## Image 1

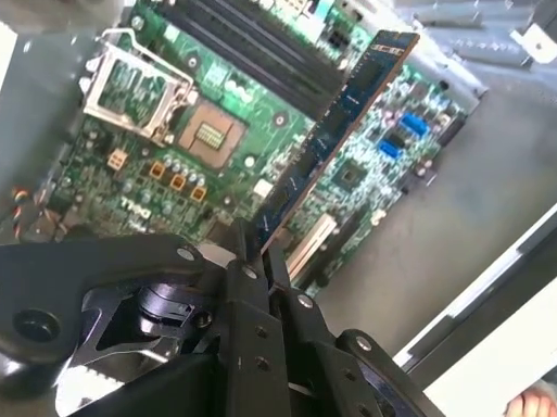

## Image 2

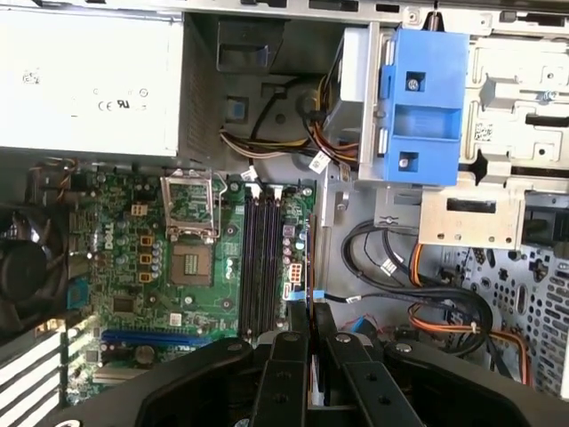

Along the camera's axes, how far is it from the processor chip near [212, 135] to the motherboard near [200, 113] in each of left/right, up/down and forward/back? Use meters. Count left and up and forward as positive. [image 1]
[+0.008, +0.013, -0.011]
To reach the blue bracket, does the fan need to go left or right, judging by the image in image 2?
right
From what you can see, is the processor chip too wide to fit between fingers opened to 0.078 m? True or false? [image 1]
false
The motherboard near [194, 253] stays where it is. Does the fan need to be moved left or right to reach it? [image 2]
right
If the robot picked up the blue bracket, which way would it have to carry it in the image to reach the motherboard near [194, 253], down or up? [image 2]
down
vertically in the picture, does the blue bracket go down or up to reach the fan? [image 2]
down
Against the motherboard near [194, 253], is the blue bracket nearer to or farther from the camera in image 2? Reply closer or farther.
closer
